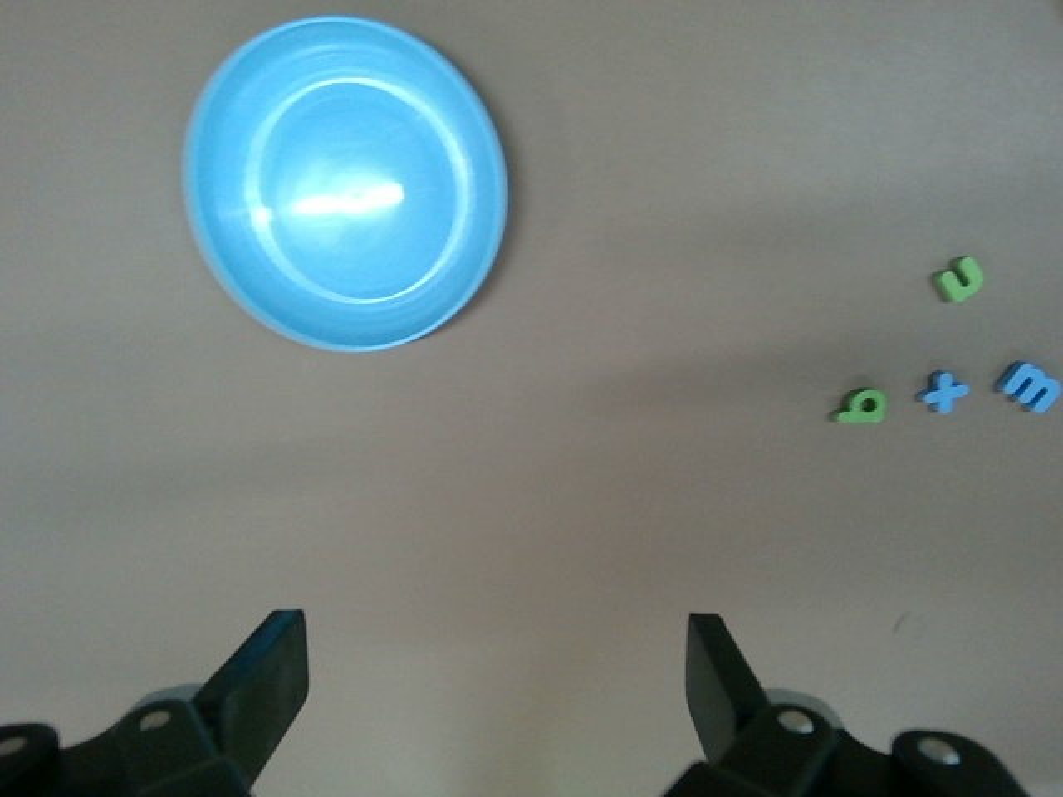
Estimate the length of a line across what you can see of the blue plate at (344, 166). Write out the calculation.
Real size ≈ 20.0 cm
Opposite edges: (185, 183), (505, 183)
Size in the image = 505 - 185 = 320 px
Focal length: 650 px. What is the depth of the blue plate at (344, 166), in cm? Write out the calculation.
Depth = focal length · real size / size in the image = 650 · 20.0 / 320 = 40.6 cm
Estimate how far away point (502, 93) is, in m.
0.41
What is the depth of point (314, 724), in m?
0.55
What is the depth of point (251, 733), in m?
0.12
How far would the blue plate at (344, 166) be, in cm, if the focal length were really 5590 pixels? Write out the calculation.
Depth = focal length · real size / size in the image = 5590 · 20.0 / 320 = 349.4 cm
